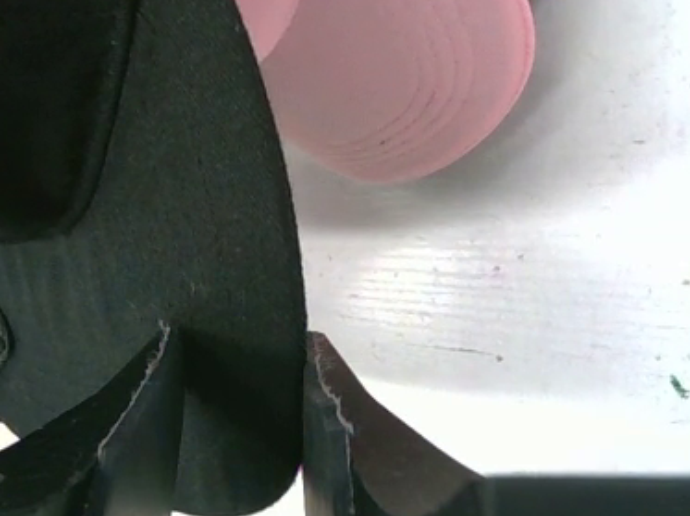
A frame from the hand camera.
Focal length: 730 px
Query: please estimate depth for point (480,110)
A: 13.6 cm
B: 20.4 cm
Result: B: 20.4 cm
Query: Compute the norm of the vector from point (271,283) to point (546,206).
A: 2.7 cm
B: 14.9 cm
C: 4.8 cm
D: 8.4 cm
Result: B: 14.9 cm
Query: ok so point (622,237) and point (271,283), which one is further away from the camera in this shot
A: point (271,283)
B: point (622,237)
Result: B: point (622,237)
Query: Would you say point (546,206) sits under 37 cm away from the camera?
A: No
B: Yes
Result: B: Yes
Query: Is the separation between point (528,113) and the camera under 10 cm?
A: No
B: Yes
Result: A: No
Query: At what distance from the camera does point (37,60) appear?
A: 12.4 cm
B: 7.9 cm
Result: A: 12.4 cm
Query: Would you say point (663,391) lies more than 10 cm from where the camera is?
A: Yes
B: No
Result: A: Yes
